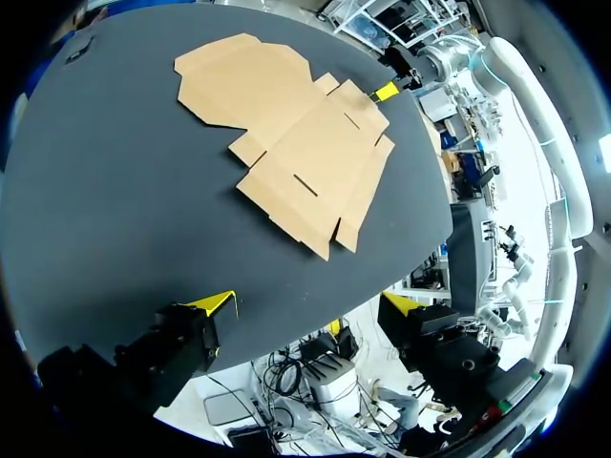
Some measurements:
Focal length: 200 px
Prompt: Of the two, the spot at pixel 364,388 and the spot at pixel 287,299, which is closest to the camera?
Response: spot at pixel 287,299

Prompt: Estimate how far from the lens the spot at pixel 377,164 is. Give it in millimetres. Roughly is fine. Number only.
Response: 366

Prompt: Of the two, the spot at pixel 390,206 and the spot at pixel 450,81, which one is farther back?
Response: spot at pixel 450,81

Prompt: Pick the farther one: the spot at pixel 387,249 or the spot at pixel 306,230.
Response: spot at pixel 387,249

Prompt: how far the spot at pixel 364,388 from the spot at pixel 390,206
Give it in millimetres. Roughly is fine. Number only.
Response: 1727

